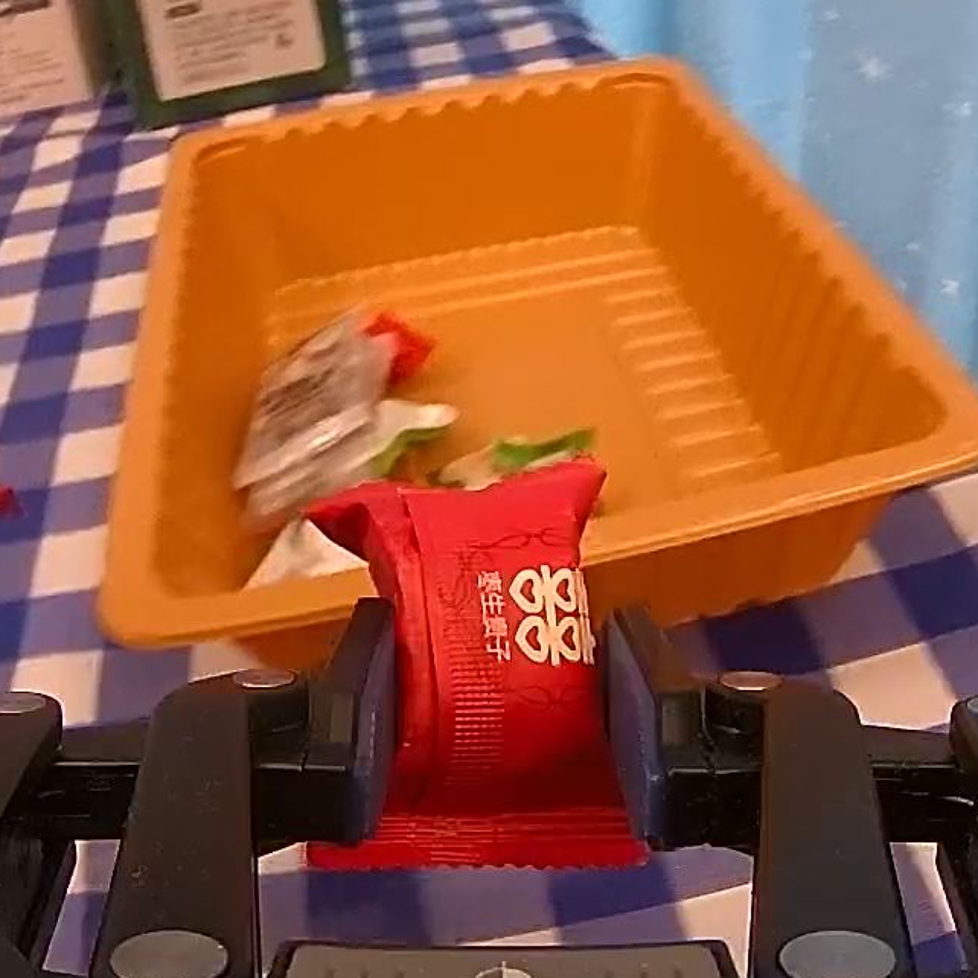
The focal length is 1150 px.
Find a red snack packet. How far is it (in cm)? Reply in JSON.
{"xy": [500, 703], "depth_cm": 12.9}
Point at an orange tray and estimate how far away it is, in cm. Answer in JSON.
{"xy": [600, 256], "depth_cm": 45.7}
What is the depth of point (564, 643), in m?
0.134
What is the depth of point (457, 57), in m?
0.653
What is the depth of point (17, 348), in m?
0.446
